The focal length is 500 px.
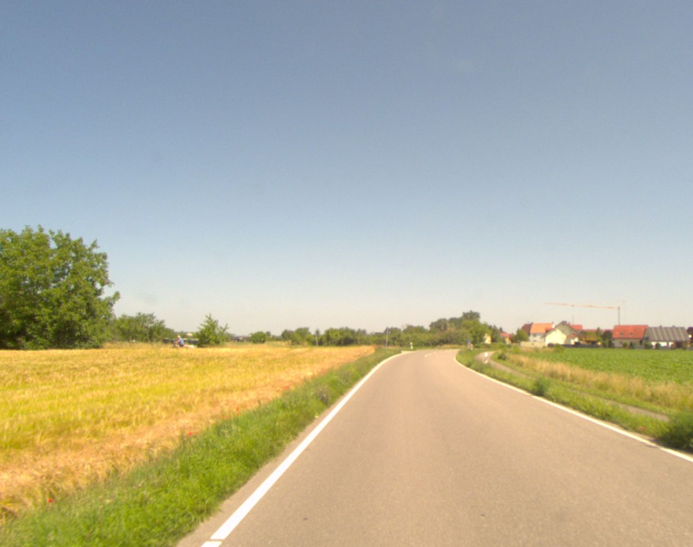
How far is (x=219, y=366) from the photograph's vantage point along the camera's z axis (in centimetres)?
3189

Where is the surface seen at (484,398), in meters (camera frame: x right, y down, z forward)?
(4.16, 3.71, 13.97)

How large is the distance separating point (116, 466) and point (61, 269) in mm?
41830

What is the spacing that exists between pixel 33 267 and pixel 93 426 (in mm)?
34502

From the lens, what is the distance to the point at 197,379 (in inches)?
927

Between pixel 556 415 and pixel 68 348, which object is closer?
pixel 556 415

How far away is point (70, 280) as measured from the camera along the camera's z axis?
138ft

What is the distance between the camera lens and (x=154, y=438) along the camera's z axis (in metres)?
8.65

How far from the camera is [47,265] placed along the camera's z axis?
40652mm

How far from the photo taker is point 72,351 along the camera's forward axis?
37.7 metres

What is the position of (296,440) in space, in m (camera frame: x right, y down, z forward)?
(-0.80, 2.78, 7.98)

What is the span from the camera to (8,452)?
772 centimetres

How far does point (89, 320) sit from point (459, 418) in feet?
136

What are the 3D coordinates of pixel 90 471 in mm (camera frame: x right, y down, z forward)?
(-3189, 2517, 6268)

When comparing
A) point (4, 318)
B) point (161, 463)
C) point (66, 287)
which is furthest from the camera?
point (4, 318)

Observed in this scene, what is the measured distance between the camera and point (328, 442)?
26.2 ft

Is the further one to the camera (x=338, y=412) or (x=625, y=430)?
(x=338, y=412)

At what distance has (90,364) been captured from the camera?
30.2 m

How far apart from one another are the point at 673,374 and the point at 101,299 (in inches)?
1811

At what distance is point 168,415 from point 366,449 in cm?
623

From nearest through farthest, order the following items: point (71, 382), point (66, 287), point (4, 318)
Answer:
point (71, 382) → point (66, 287) → point (4, 318)

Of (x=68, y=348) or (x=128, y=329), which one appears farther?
(x=128, y=329)

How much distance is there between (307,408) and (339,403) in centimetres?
339
